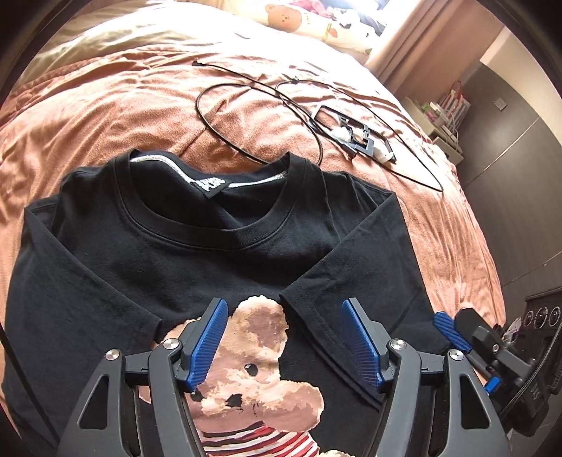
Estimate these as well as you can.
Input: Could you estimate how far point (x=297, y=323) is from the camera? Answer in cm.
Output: About 17.2cm
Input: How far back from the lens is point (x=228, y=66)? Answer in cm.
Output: About 29.8cm
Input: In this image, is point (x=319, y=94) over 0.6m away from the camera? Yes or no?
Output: No
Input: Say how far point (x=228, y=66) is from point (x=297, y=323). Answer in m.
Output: About 0.434m
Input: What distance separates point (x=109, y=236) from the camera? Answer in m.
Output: About 0.143m
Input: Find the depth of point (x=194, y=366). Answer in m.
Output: About 0.066m
